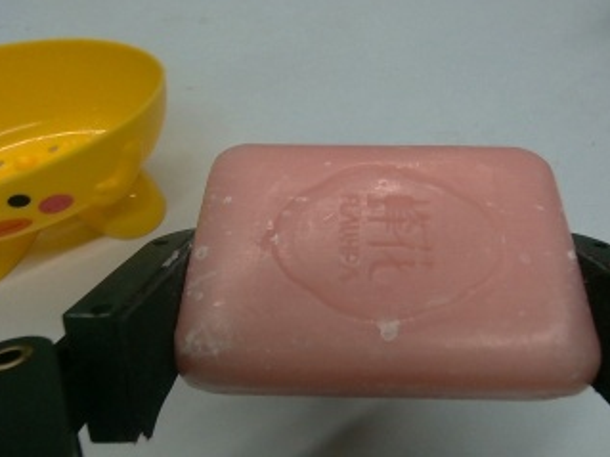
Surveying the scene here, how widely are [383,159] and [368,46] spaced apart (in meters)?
0.192

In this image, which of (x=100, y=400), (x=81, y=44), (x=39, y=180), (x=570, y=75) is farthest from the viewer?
(x=570, y=75)

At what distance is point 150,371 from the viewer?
70 millimetres

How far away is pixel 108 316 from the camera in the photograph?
6.2 centimetres

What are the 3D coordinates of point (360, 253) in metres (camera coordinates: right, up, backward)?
(0.010, -0.005, -0.076)

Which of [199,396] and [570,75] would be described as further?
[570,75]

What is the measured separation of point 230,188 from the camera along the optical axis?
86 millimetres

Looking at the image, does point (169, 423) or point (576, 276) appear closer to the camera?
point (576, 276)

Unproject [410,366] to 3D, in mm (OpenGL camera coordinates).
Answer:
(17, -23, -67)

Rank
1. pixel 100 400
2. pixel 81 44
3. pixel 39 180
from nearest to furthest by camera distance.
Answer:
pixel 100 400
pixel 39 180
pixel 81 44

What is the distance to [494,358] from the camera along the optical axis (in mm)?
66

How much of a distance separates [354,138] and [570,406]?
143 millimetres

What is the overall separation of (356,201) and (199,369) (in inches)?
1.64

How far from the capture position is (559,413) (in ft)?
0.429

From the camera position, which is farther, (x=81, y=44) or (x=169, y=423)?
(x=81, y=44)

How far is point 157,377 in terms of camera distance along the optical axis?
0.238ft

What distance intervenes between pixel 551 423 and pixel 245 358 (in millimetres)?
116

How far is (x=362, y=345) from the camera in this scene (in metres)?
0.068

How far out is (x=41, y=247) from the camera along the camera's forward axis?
0.179 meters

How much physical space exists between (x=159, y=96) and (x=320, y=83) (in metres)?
0.110

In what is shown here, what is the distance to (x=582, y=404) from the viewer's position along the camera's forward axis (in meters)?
0.132

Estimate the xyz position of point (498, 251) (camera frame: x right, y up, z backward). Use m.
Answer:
(0.036, -0.004, -0.074)

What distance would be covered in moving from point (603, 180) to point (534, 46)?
4.27 inches
